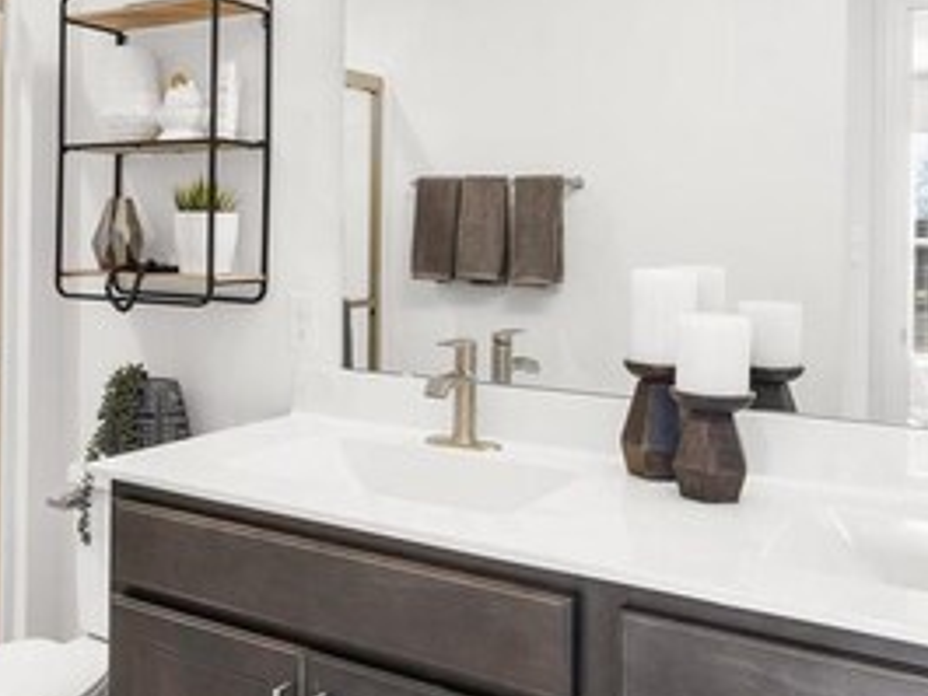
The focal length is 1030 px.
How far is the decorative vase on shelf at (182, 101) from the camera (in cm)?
217.2
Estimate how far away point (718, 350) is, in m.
1.458
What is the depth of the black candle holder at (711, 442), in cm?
144.3
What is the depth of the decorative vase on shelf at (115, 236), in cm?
221.5
